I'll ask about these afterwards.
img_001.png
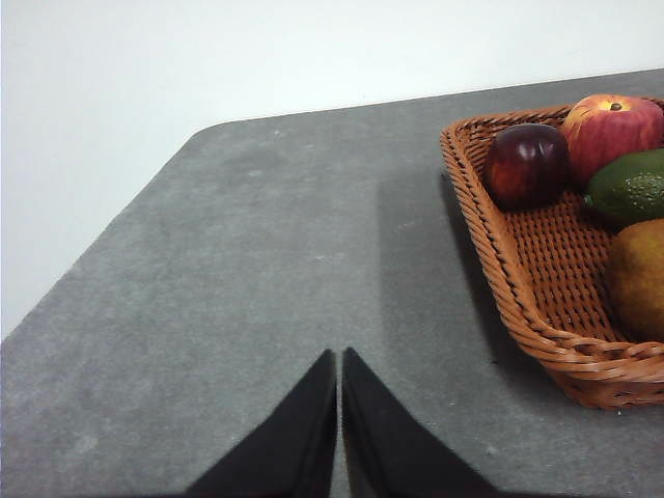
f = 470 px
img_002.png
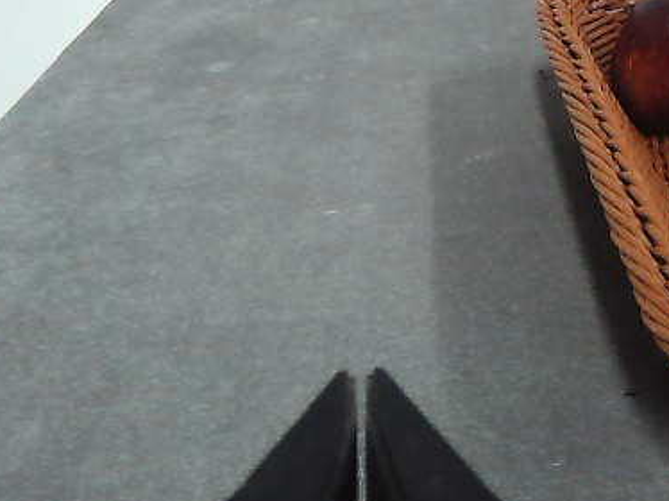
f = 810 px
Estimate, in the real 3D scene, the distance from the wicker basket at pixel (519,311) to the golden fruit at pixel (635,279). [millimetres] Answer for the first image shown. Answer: 76 millimetres
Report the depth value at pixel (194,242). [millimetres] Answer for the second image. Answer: 373 millimetres
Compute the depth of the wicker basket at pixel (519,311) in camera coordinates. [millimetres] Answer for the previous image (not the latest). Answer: 214 millimetres
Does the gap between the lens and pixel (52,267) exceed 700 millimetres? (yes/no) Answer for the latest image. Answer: no
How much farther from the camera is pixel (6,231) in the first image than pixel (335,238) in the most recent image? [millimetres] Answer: 459 millimetres
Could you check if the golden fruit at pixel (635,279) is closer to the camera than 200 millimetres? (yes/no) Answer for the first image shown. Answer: no
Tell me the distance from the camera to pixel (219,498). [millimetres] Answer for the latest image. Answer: 257 millimetres
